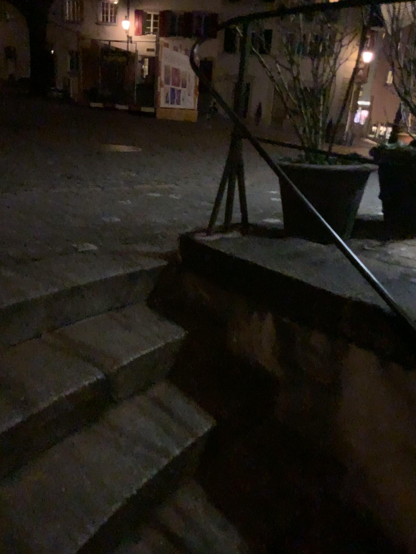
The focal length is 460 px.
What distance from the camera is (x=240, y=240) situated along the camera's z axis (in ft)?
6.71

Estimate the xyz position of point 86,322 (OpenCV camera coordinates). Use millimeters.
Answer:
(-470, 201, 1787)

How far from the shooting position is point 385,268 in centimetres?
189

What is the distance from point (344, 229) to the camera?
217 cm

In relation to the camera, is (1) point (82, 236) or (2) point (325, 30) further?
(1) point (82, 236)

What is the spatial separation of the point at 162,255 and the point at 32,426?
3.32 ft

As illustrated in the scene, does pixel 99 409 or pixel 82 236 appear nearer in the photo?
pixel 99 409

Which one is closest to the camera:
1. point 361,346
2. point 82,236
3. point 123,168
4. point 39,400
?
point 39,400

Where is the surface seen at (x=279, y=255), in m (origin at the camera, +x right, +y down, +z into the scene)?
(0.30, -0.06, 1.88)

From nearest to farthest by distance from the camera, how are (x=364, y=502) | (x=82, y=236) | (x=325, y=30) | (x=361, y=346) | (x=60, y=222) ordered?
(x=361, y=346) < (x=364, y=502) < (x=325, y=30) < (x=82, y=236) < (x=60, y=222)

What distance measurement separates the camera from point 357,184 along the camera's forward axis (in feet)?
6.80

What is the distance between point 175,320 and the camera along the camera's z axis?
193 centimetres

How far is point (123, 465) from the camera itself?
1.33 meters

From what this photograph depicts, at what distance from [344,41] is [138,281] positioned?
1.29 meters

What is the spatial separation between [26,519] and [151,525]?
1.23 ft

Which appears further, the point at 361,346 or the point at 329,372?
the point at 329,372

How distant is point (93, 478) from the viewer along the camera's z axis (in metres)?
1.27

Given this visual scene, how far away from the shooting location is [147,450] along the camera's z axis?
140 centimetres

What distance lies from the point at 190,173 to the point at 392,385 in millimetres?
3187

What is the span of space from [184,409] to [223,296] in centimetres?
54

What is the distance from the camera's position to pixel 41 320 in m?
1.63

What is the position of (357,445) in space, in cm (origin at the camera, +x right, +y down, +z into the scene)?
(51, 60, 157)

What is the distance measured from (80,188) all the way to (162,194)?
0.64m
